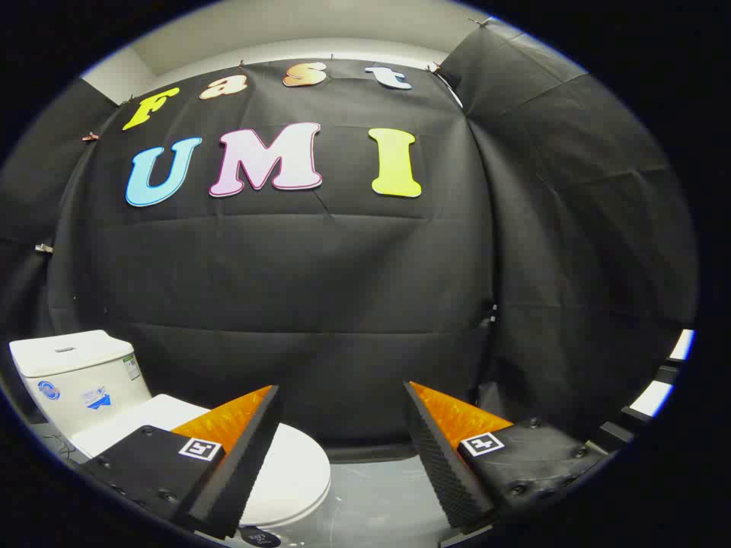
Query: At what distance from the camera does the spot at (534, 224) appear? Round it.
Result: Its depth is about 24 in.
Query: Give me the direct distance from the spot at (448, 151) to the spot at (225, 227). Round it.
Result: Just about 32 in.
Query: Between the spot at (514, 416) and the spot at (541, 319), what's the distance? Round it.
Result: About 15 in, straight-line.
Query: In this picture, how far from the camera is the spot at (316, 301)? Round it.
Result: It's about 27 in away.
